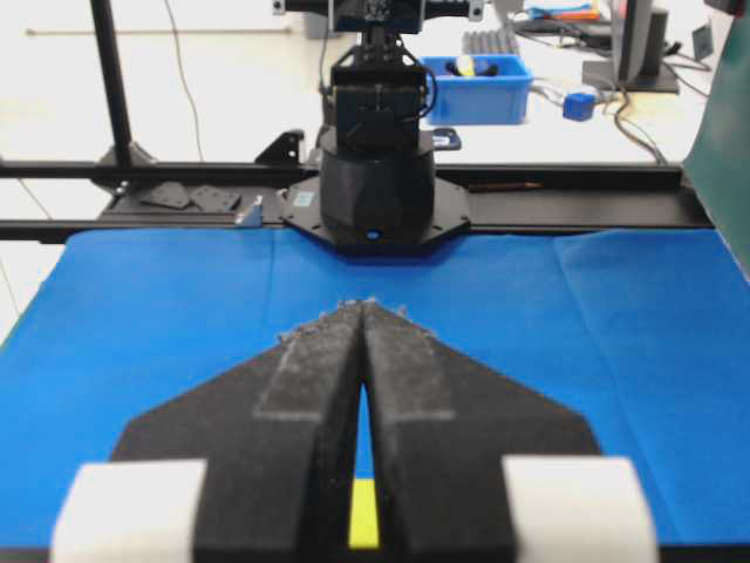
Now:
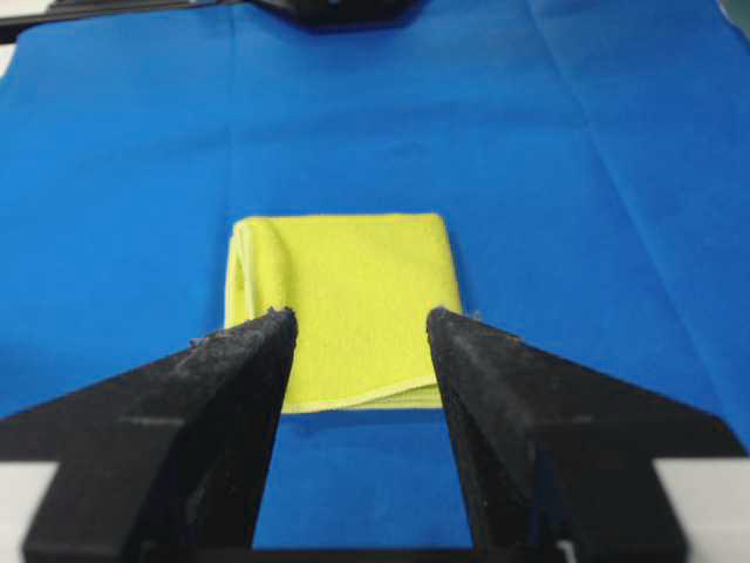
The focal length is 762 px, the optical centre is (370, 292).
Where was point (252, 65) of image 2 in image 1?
[288, 290]
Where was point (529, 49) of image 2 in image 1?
[556, 299]
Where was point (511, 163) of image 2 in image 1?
hidden
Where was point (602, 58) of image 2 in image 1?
[628, 314]
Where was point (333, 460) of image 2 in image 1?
out of view
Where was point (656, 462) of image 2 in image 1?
on the gripper
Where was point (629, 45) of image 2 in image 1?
[654, 303]
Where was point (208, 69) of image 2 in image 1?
[244, 290]
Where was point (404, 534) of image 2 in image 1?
out of view
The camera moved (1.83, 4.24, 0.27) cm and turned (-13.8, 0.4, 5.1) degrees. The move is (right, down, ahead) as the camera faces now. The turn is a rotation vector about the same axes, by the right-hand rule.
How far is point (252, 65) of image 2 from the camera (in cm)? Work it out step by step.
Same point in image 1: (288, 290)
Lens distortion: small
With the camera's turn undone = (288, 290) rotated by (13.8, -0.4, -5.1) degrees = (272, 111)
Parallax in y = 111 - 65 = 46 px
Pixels from centre = 111 - 292 = -181 px
Depth = (focal length × move down - pixels from centre × move ahead) / parallax = (762 × 4.24 - (-181) × 0.27) / 46 = (3230.88 - (-48.87)) / 46 = 3279.75 / 46 = 71.3 cm
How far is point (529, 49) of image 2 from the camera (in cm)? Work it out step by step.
Same point in image 1: (556, 299)
Lens distortion: small
With the camera's turn undone = (556, 299) rotated by (13.8, -0.4, -5.1) degrees = (547, 96)
Parallax in y = 96 - 49 = 47 px
Pixels from centre = 96 - 292 = -196 px
Depth = (focal length × move down - pixels from centre × move ahead) / parallax = (762 × 4.24 - (-196) × 0.27) / 47 = (3230.88 - (-52.92)) / 47 = 3283.8 / 47 = 69.9 cm
